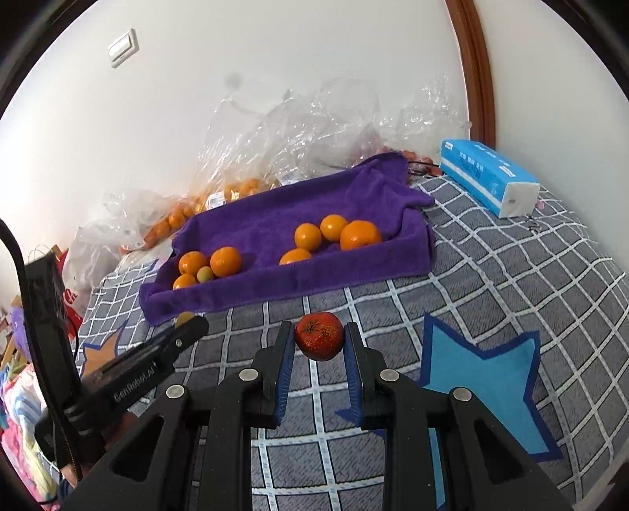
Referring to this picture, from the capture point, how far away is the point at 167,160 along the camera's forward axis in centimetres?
45.9

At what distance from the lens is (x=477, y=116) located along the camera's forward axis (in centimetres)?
41.4

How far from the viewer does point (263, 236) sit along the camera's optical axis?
0.340m

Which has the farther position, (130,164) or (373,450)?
(130,164)

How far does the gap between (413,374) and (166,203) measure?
1.741ft

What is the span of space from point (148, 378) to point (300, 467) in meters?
0.110

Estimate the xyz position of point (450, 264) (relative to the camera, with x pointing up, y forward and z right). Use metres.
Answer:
(0.003, 0.215, 0.131)

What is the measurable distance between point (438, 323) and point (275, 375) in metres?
0.154

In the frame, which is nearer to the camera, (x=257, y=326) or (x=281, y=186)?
(x=257, y=326)

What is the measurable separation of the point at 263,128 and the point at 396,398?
494 millimetres

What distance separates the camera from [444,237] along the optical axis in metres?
0.245

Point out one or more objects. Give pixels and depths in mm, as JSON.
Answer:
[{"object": "small red fruit", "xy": [319, 341], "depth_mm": 103}, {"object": "blue tissue pack", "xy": [488, 177], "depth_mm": 240}]

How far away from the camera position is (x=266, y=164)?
43.6 centimetres

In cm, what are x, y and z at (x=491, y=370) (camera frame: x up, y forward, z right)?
(-7.6, 13.4, 12.8)

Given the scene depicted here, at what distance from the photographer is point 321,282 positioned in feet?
0.766

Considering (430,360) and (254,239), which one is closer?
(430,360)

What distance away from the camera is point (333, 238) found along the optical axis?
0.277 meters

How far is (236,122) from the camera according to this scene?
1.252ft
